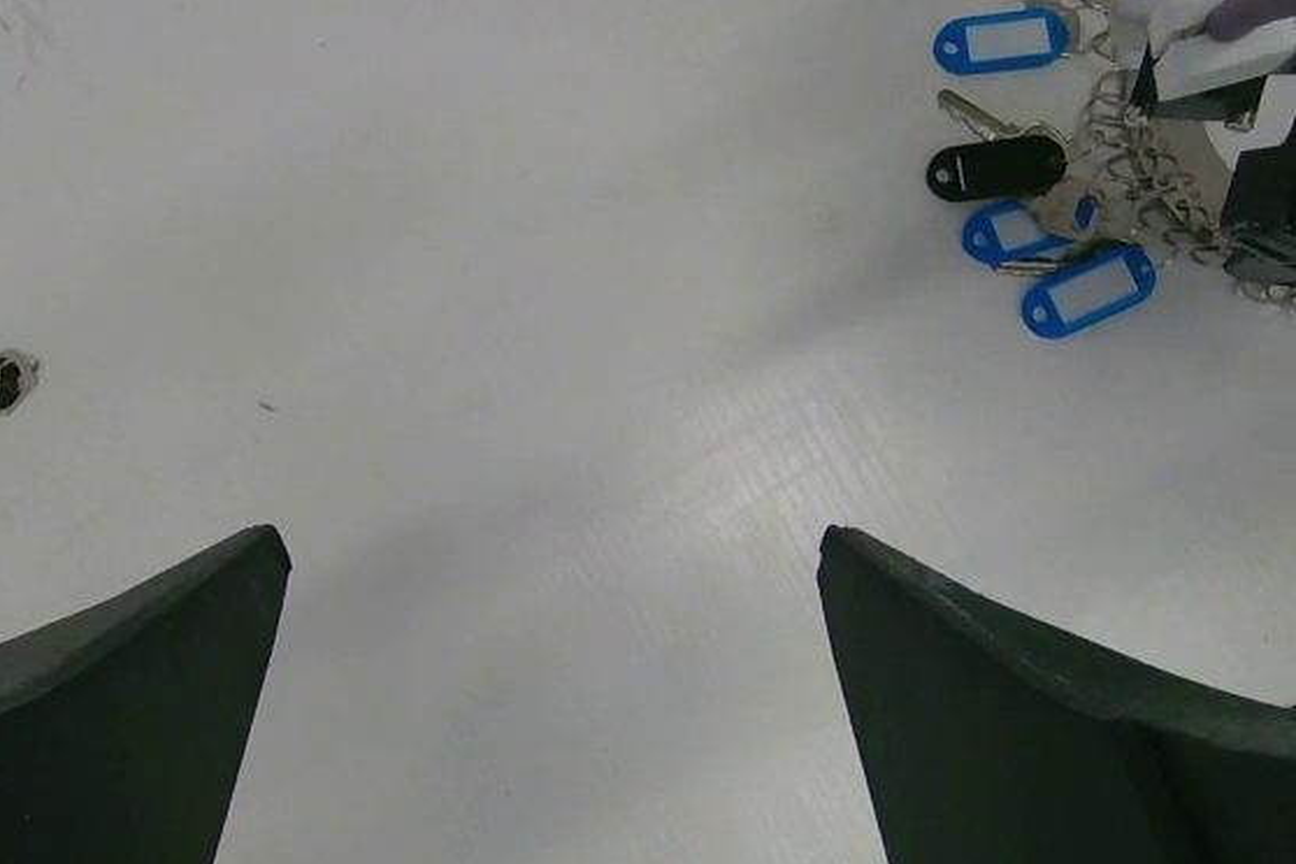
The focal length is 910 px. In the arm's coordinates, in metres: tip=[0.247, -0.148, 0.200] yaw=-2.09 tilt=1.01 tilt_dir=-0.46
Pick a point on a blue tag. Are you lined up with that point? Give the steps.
Blue tag: pixel (1013, 40)
Where the gripper would land if lowered straight down: (597, 546)
Error right in the image ~ 0.160 m
Error up in the image ~ 0.192 m
Image right, in the arm's axes = (cos(yaw), sin(yaw)) = (cos(-2.09), sin(-2.09)) = (-0.496, -0.868)
Image up, in the arm's axes = (-sin(yaw), cos(yaw)) = (0.868, -0.496)
Move = error right * image right + error up * image up = 0.160 * (-0.496, -0.868) + 0.192 * (0.868, -0.496) = (0.087, -0.234) m
Goal = tip + move = (0.247, -0.148) + (0.087, -0.234) = (0.334, -0.382) m
Length of the move = sqrt(0.087**2 + (-0.234)**2) = 0.250 m
Lined up (within 0.02 m)? 0.250 >= 0.02, so no
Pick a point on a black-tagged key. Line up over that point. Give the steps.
Black-tagged key: pixel (1009, 168)
Where the gripper would land if lowered straight down: (597, 546)
Error right in the image ~ 0.154 m
Error up in the image ~ 0.140 m
Image right, in the arm's axes = (cos(yaw), sin(yaw)) = (cos(-2.09), sin(-2.09)) = (-0.496, -0.868)
Image up, in the arm's axes = (-sin(yaw), cos(yaw)) = (0.868, -0.496)
Move = error right * image right + error up * image up = 0.154 * (-0.496, -0.868) + 0.140 * (0.868, -0.496) = (0.045, -0.203) m
Goal = tip + move = (0.247, -0.148) + (0.045, -0.203) = (0.292, -0.351) m
Length of the move = sqrt(0.045**2 + (-0.203)**2) = 0.208 m
Lined up before the move (within 0.02 m)? 0.208 >= 0.02, so no
